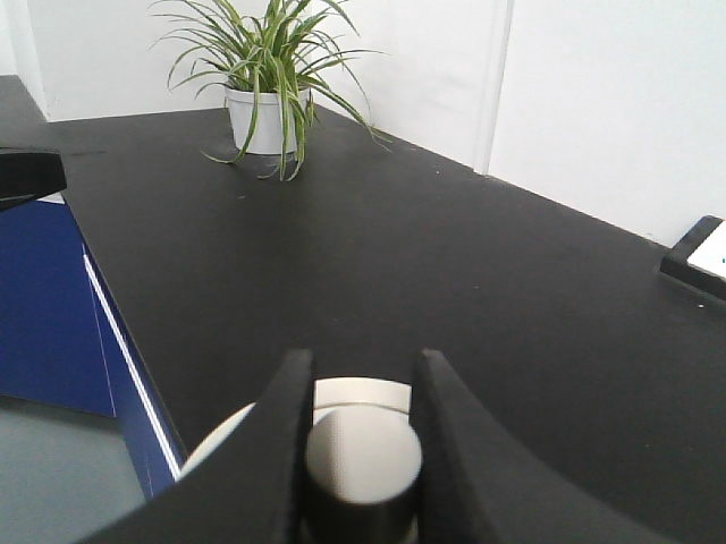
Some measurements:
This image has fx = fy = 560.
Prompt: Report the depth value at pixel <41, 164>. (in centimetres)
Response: ~31.4 cm

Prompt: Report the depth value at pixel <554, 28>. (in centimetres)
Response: ~94.4 cm

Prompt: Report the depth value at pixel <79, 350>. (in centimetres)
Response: ~133.6 cm

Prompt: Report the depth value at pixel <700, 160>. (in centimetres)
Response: ~79.5 cm

